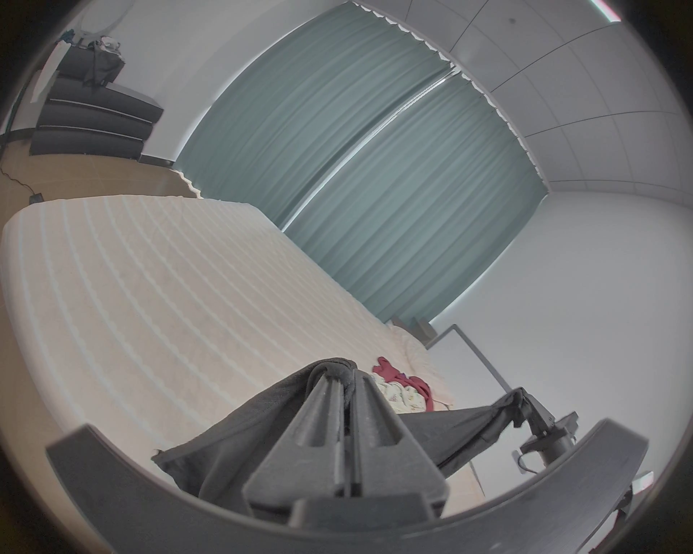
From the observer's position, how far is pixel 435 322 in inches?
73.71

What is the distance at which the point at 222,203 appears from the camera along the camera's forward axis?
936 mm

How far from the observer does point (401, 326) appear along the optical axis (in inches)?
73.13

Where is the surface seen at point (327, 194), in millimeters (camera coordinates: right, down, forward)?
(-162, -729, 1583)

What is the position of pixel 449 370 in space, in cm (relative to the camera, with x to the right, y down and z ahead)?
(83.2, 75.4, 127.7)

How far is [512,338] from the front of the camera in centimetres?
103.8

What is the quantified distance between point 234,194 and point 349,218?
3.799ft

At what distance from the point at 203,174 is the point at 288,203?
3.454ft

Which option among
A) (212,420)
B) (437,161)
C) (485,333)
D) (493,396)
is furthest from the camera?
(437,161)

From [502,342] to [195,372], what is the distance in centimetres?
169.8

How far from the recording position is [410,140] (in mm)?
1411

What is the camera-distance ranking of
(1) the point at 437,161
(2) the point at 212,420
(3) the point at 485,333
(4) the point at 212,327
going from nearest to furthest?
(2) the point at 212,420 < (4) the point at 212,327 < (3) the point at 485,333 < (1) the point at 437,161

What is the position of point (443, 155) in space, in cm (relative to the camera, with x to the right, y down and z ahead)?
(91.4, -113.6, 143.7)

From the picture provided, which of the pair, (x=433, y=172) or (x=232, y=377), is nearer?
(x=232, y=377)

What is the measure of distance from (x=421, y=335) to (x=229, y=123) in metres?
2.919

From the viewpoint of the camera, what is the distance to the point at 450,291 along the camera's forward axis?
1845mm

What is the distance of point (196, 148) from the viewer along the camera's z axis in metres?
1.410

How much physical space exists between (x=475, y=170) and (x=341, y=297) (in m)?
1.785

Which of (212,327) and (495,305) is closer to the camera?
(212,327)

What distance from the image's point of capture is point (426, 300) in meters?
1.885

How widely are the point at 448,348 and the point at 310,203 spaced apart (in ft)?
5.838

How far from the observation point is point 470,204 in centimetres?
156.1

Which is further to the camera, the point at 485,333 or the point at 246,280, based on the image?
the point at 485,333
